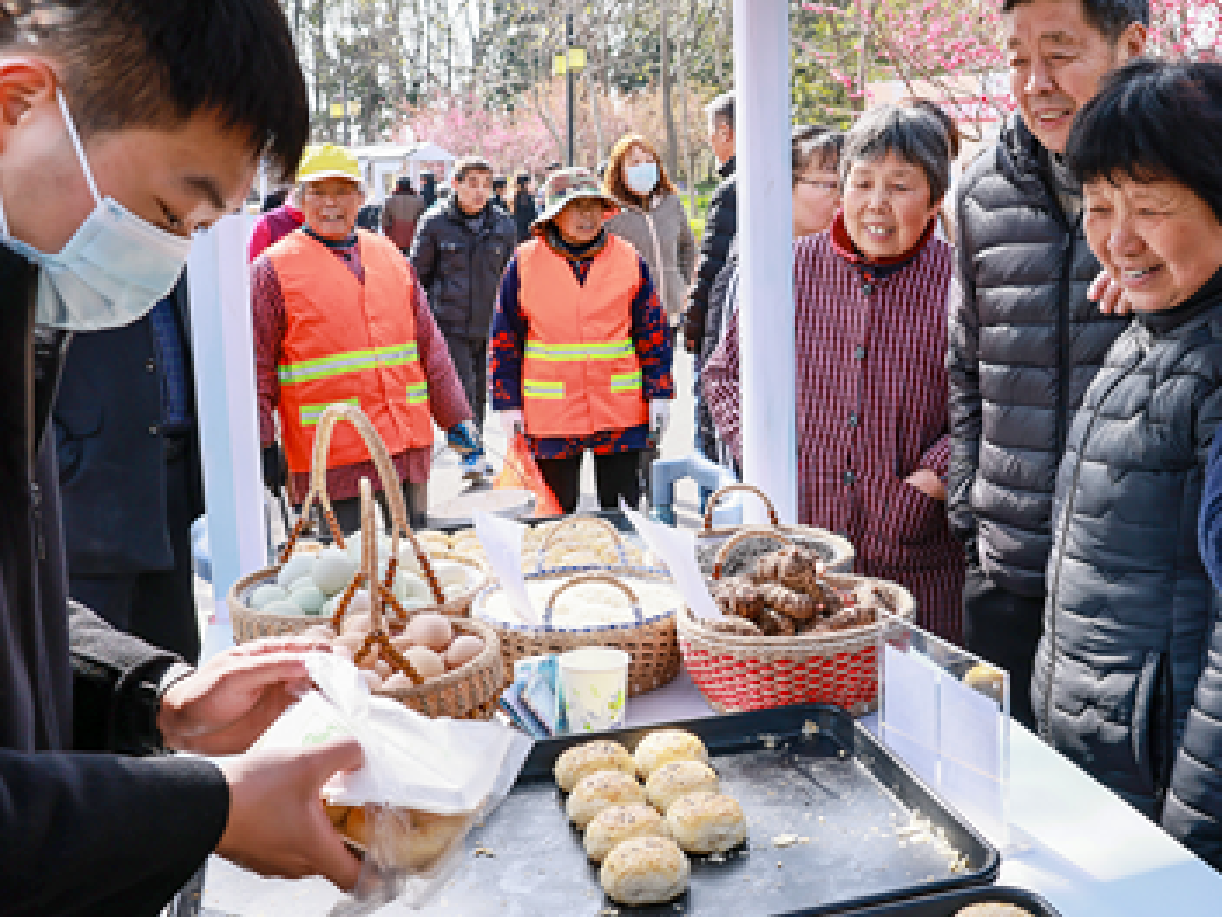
Of pixel (206, 126) and pixel (758, 845), the one farther from the camera is pixel (758, 845).
The blue face mask at pixel (98, 258) and the plastic wrapper at pixel (400, 783) sit about 422 millimeters from each other.
Measured in 3D, the distance from pixel (206, 22) to pixel (1102, 884) is 912 millimeters.
The plastic wrapper at pixel (400, 783) has a depth from the camera of 1137 millimeters.
distance from pixel (758, 845) to pixel (206, 126) is roughly 719 millimeters
The distance between the camera and the blue face mask at pixel (98, 258) comes out to 1151 millimeters.
The camera is separated from pixel (1102, 884) by 1285 millimeters.
